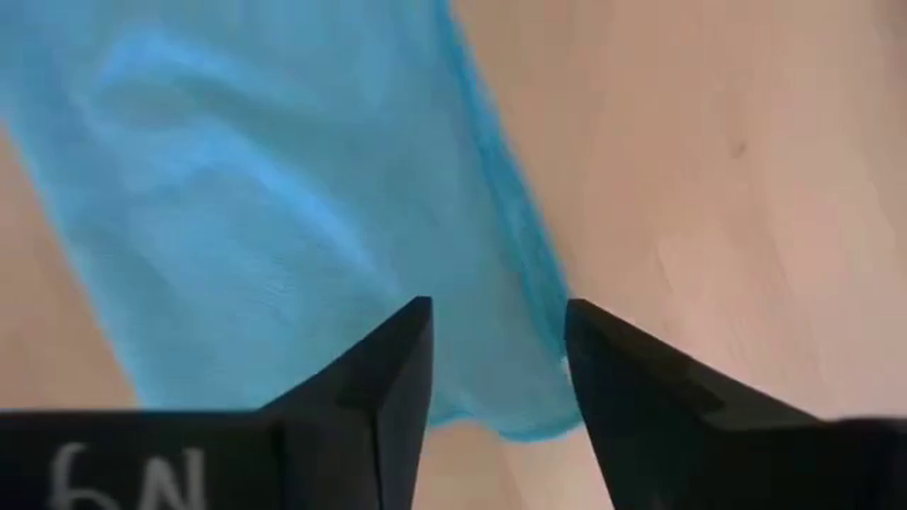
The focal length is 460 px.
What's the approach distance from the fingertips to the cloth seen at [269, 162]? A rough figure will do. That'd be 0.11 metres.
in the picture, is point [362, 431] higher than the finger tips Nope.
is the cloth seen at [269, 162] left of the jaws yep
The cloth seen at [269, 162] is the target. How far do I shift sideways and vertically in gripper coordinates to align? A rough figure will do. The gripper should go 0.09 metres to the left and 0.02 metres up.
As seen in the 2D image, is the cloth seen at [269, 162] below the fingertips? Nope.
